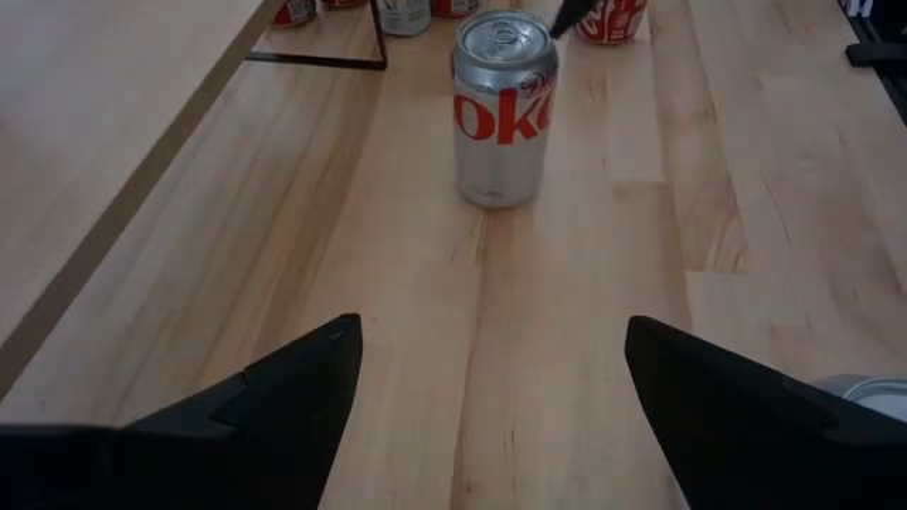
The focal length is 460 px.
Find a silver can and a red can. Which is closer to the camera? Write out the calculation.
Silver can: pixel (505, 51), depth ≈ 25.2 cm
Red can: pixel (610, 26), depth ≈ 42.9 cm
Compare the depths: 25.2 < 42.9
Closer: silver can
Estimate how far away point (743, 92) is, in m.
0.405
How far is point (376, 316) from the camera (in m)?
0.302
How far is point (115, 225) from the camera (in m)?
0.177
